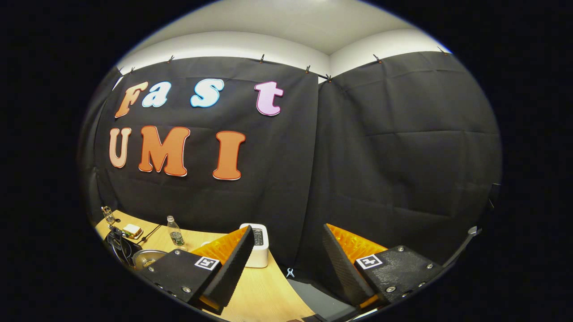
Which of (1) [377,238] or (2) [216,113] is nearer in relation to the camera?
(1) [377,238]

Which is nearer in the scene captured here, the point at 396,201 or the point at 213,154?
the point at 396,201

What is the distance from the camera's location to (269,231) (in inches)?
30.85

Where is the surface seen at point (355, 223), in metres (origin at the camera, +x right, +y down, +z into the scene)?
(0.313, 0.310, 0.545)

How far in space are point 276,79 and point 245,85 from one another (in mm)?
201

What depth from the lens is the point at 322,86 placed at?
882 millimetres

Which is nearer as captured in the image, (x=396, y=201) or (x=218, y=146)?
(x=396, y=201)

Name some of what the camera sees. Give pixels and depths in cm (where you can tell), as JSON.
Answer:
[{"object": "cooktop", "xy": [117, 243]}, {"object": "pot", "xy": [145, 258]}, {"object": "toaster", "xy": [257, 250], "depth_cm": 37.8}]

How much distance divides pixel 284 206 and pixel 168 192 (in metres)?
0.677

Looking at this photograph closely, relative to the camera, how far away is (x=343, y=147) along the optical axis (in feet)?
2.283

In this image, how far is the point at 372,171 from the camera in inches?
20.87

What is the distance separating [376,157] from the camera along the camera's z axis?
0.516 metres

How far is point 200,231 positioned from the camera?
2.071 ft

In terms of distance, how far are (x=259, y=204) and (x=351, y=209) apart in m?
0.488

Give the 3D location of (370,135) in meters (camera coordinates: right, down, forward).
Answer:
(0.371, -0.146, 0.545)

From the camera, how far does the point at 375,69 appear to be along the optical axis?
0.486 metres

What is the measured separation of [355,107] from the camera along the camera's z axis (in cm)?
62.6

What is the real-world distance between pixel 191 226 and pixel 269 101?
936mm
